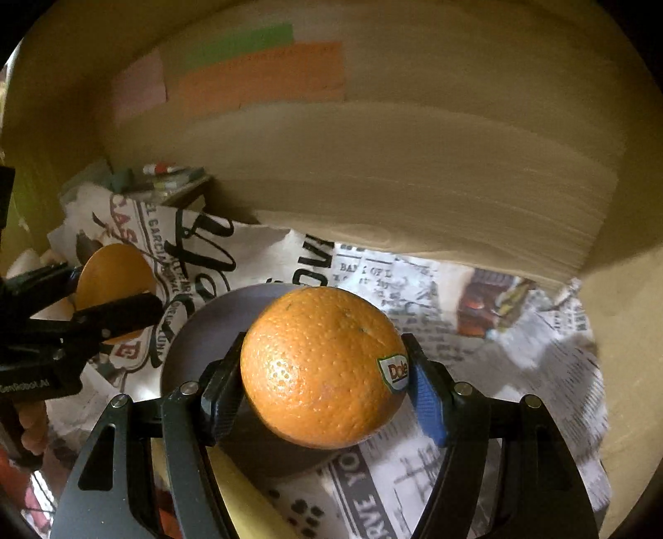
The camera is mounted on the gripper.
closer to viewer the surface at x=298, y=408 vs the surface at x=387, y=223: The surface at x=298, y=408.
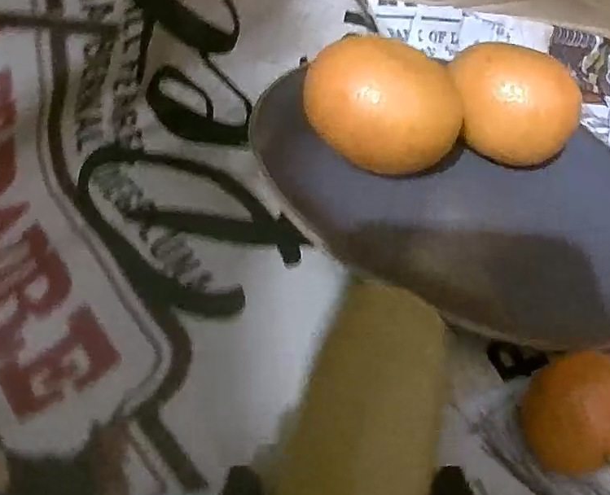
closer to viewer the surface at x=206, y=455 vs the surface at x=310, y=296: The surface at x=206, y=455.
